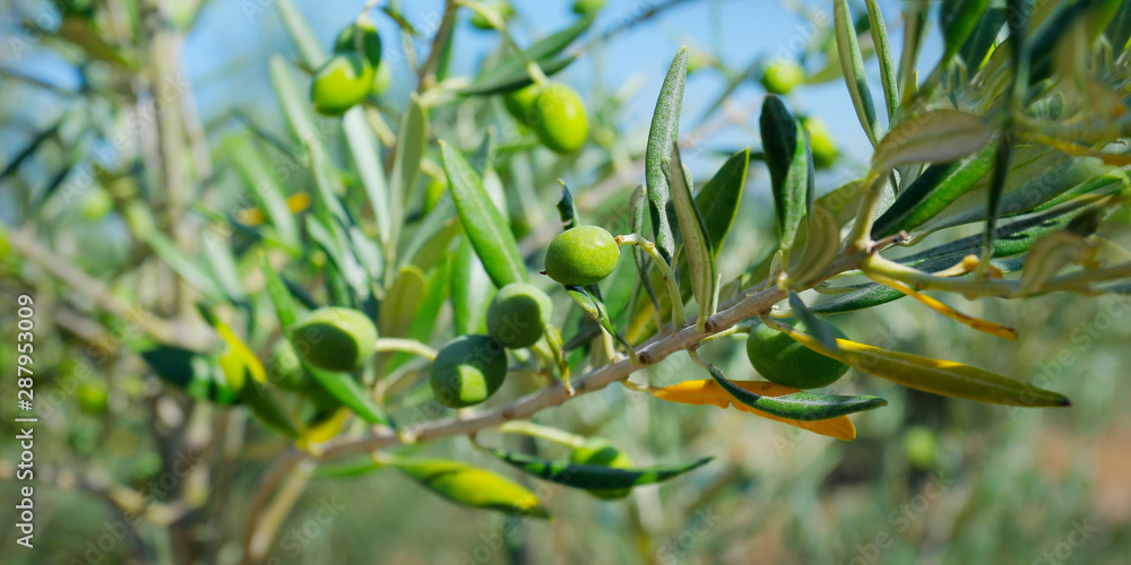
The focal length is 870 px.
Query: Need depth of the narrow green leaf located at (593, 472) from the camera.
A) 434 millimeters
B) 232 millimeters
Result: B
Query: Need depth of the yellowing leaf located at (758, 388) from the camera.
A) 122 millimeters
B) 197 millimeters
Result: B
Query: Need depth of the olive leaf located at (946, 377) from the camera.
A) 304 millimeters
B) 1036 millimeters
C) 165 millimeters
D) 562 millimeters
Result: C
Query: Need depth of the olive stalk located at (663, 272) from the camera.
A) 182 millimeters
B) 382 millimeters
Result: A
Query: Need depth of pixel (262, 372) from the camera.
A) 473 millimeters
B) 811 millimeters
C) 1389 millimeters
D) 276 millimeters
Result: D
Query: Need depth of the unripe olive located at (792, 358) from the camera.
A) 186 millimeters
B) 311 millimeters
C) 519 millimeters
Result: A
